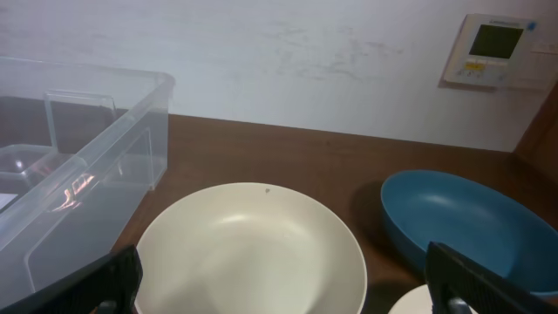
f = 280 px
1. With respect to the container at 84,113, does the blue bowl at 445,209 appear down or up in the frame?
Down.
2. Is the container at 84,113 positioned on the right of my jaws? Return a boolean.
False
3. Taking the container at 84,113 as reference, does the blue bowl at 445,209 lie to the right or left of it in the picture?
Right.
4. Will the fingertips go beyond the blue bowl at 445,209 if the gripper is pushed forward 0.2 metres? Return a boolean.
False
